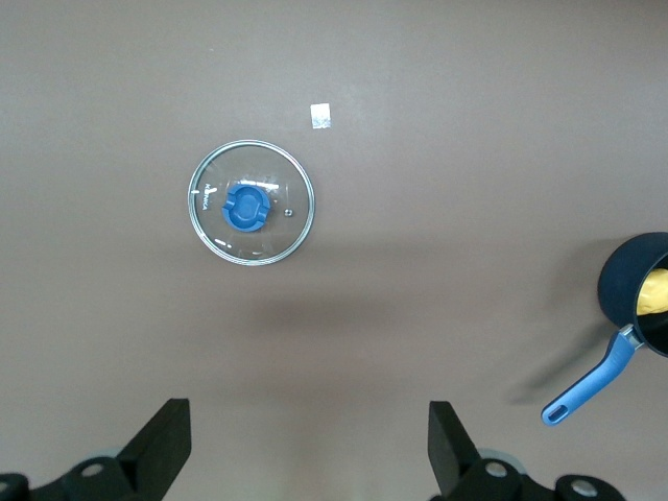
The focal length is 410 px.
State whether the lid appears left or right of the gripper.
Left
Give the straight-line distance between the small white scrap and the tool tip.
17.4 inches
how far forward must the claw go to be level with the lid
14.9 inches
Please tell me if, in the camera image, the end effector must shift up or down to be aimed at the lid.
Up
